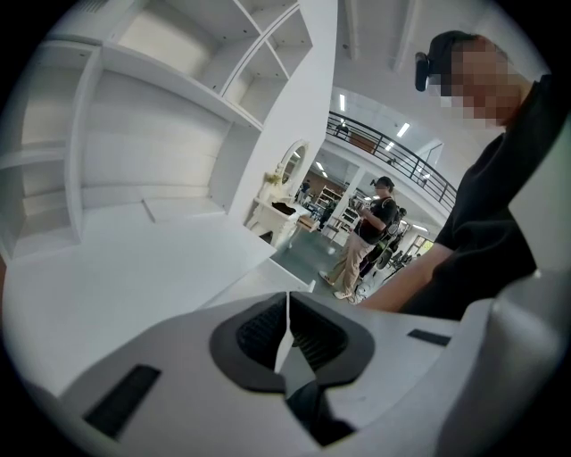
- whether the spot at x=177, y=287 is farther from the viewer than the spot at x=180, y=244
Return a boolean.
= False
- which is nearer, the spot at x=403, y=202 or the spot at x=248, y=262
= spot at x=248, y=262
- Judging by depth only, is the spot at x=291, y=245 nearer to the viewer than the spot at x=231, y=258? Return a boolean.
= False
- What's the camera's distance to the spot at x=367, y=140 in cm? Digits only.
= 324.2
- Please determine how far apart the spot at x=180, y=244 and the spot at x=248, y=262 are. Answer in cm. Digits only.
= 26.5
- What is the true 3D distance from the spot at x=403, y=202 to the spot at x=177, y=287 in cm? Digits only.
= 583.7
